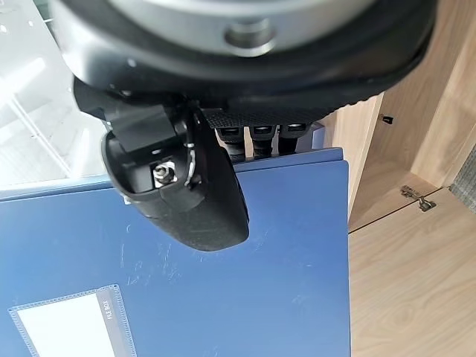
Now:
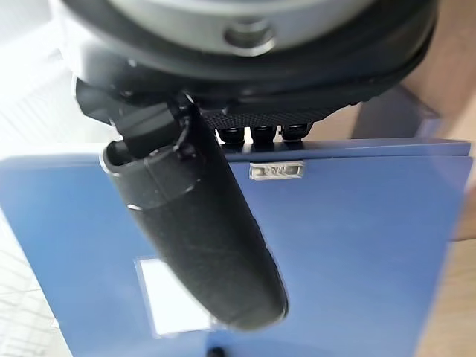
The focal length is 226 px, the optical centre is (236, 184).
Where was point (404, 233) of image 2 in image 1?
hidden
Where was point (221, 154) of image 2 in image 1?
on the gripper
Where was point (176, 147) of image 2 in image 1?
moved
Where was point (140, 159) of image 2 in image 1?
on the gripper
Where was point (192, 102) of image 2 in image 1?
on the gripper
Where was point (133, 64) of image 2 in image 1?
on the gripper
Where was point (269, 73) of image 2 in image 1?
on the gripper
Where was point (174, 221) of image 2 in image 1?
moved
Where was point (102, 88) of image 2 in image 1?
on the gripper
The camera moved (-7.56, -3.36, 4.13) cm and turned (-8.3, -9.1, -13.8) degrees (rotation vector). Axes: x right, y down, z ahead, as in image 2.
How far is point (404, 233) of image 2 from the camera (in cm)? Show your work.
Match in image 1: hidden, so can't triangulate
Estimated depth ≈ 13.5 cm
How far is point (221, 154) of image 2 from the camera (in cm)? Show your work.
Match in image 1: it moves with the camera, so can't triangulate
Estimated depth ≈ 6.6 cm
